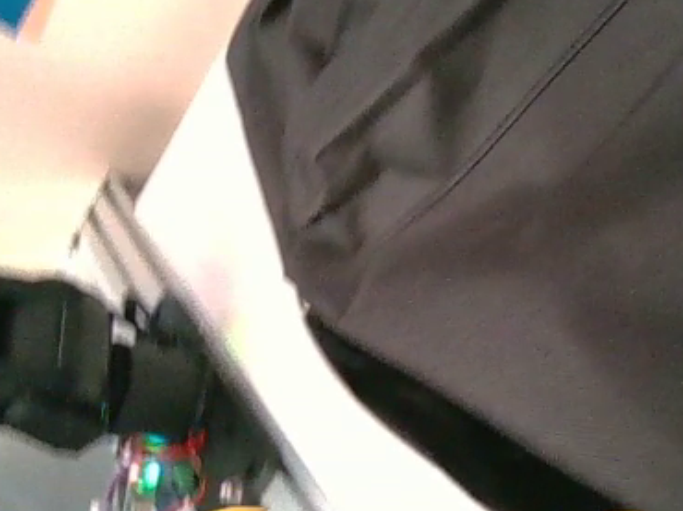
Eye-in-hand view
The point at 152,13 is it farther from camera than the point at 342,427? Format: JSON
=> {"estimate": true}
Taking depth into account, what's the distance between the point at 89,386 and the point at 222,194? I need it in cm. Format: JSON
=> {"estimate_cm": 20.6}
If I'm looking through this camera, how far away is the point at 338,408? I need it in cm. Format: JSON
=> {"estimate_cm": 40.1}
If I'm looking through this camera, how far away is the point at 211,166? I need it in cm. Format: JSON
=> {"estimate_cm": 59.8}
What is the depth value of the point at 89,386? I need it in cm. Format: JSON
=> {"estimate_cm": 40.6}
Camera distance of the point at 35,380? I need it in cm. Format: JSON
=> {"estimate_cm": 38.7}
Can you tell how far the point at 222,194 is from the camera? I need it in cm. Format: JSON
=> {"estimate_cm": 56.9}
